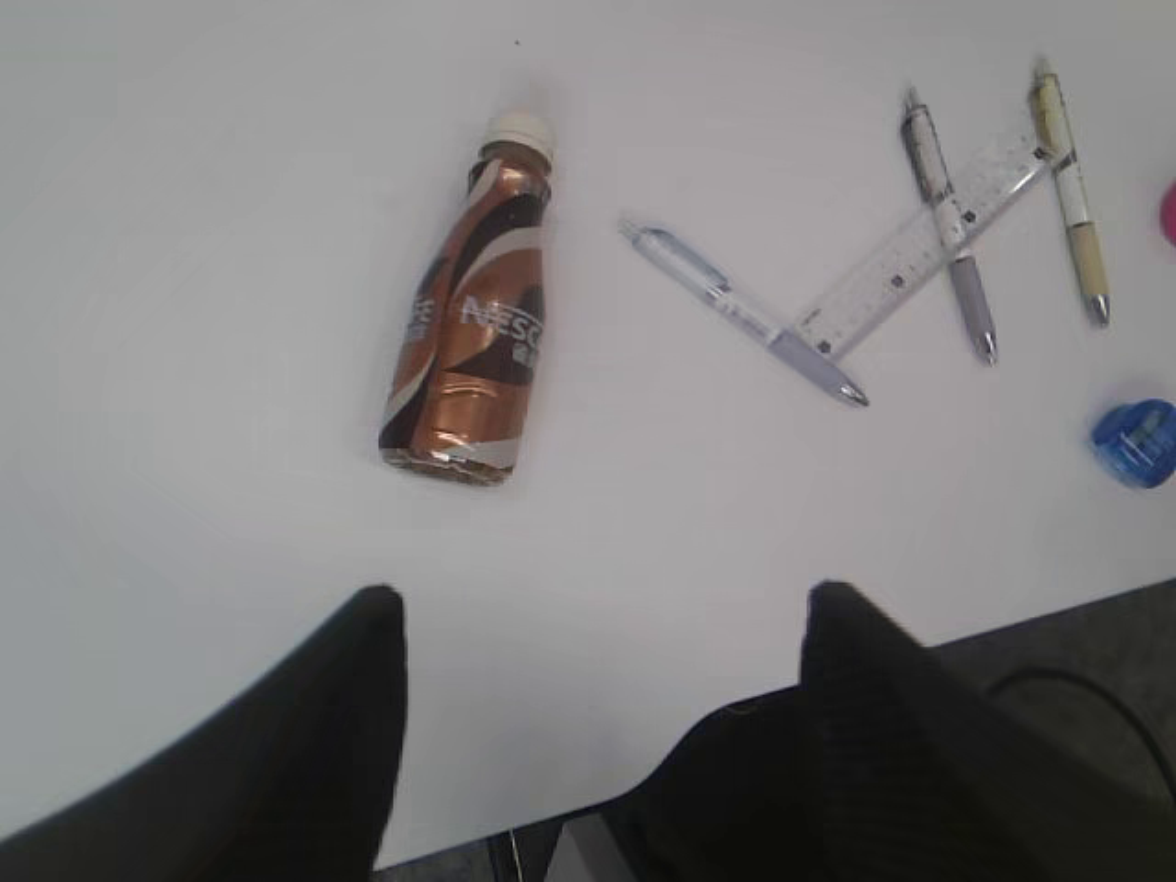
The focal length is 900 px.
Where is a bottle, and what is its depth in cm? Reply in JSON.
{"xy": [460, 395], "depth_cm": 35.7}
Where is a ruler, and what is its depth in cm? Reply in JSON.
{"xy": [1002, 173], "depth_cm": 46.1}
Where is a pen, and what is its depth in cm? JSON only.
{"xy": [658, 247], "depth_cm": 43.2}
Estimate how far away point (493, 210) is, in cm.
38.5
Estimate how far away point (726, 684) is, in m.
0.41
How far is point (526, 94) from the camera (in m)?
0.44
